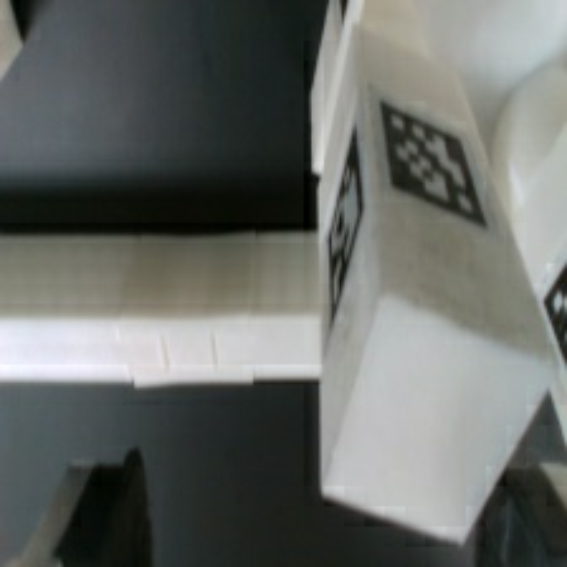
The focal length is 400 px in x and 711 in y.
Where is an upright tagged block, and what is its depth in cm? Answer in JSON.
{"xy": [418, 254], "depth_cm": 6.8}
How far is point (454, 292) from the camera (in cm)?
6.6
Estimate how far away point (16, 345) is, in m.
0.160
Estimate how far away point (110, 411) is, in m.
0.226
